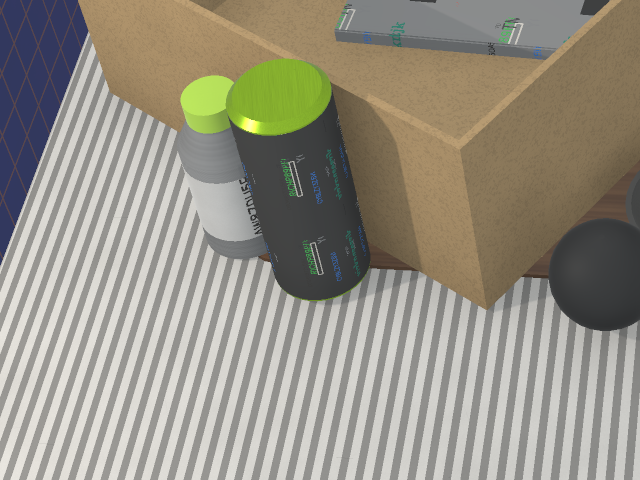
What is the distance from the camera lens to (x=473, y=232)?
93.7cm

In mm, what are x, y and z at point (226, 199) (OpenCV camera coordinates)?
(-50, -22, 1000)

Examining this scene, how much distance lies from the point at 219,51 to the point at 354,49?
0.145 m

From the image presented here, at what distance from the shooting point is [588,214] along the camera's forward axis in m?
1.014

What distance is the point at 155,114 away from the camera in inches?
44.13

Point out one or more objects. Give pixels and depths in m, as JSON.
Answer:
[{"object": "can", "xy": [299, 178], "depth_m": 0.932}, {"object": "bottle", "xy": [217, 171], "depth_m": 0.985}]

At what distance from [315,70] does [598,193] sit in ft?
0.608

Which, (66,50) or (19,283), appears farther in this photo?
(66,50)

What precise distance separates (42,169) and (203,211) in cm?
14.4

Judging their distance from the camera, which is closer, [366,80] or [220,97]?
[220,97]

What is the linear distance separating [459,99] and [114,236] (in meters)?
0.213

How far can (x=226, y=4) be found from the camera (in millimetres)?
1180

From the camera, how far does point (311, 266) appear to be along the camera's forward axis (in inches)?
38.57

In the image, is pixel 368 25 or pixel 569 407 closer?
pixel 569 407

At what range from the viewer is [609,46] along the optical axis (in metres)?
0.956

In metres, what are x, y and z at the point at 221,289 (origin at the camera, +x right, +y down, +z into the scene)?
(-0.054, 0.027, 1.027)

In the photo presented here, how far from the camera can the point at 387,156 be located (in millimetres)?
949

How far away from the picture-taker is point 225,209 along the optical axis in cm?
100.6
